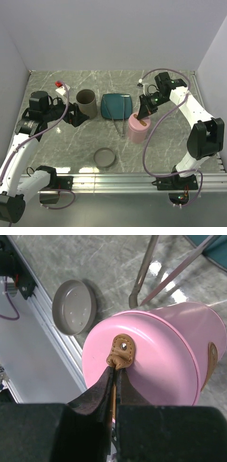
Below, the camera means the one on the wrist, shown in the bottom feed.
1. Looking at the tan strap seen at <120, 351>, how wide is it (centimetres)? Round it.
2 cm wide.
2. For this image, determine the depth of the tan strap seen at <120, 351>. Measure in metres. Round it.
That's 0.14 m.
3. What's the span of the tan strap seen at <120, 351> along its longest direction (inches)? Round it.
My estimate is 1 in.
